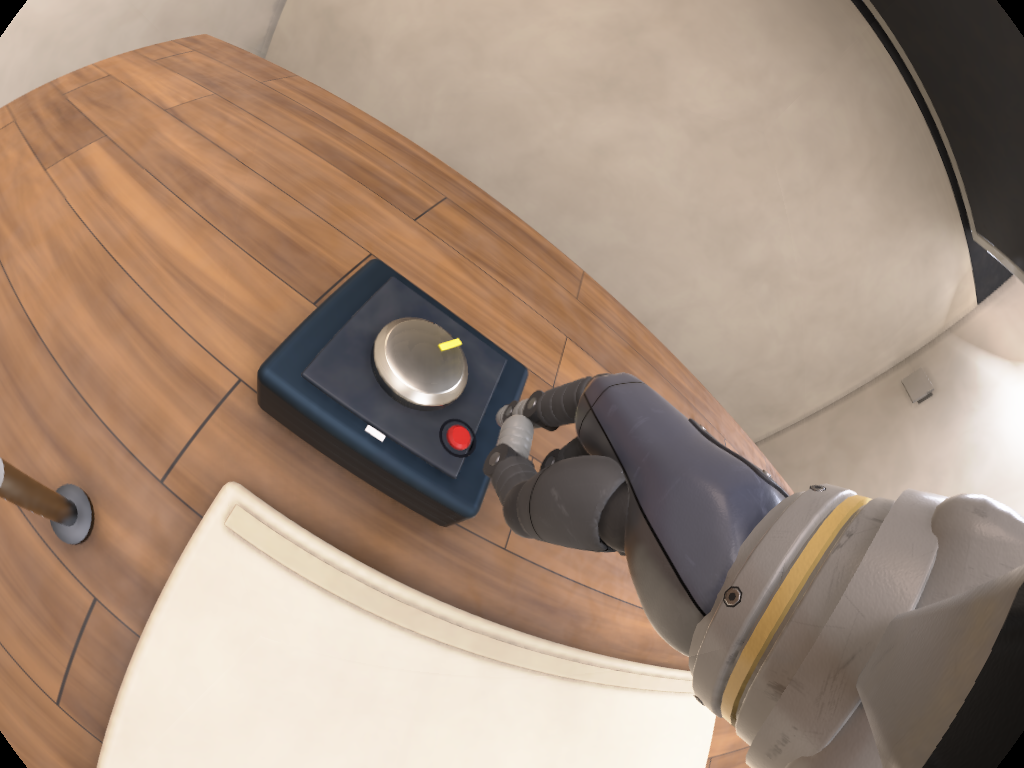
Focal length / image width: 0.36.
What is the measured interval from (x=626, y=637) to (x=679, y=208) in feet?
5.412

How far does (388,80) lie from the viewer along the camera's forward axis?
1.283 m

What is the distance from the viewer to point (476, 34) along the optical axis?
107.4 cm

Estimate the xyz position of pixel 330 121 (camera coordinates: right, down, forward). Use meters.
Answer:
(-0.259, -0.374, 0.395)

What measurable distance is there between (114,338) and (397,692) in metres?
0.295

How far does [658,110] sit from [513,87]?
0.611 meters

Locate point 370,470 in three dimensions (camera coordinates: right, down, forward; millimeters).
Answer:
(-85, 52, 208)

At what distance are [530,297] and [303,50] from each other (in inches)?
83.17

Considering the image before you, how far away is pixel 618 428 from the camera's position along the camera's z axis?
0.352ft

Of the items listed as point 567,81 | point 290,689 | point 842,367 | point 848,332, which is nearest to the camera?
point 290,689

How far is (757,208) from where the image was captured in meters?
1.277

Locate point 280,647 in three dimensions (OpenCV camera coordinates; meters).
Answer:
(-0.119, 0.135, 0.131)

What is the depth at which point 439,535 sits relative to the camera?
24.4 cm

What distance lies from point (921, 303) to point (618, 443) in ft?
8.289

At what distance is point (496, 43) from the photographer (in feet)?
3.586

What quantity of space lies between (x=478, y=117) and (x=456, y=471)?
5.543ft

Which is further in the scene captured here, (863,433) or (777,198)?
(863,433)

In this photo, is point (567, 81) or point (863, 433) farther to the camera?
point (863, 433)

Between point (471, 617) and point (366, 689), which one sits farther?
point (471, 617)

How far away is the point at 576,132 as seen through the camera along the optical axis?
1.314 metres

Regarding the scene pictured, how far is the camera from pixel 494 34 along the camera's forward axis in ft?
3.488

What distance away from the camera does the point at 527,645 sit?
20.9cm

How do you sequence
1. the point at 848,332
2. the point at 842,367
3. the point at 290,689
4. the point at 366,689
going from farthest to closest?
the point at 842,367
the point at 848,332
the point at 366,689
the point at 290,689
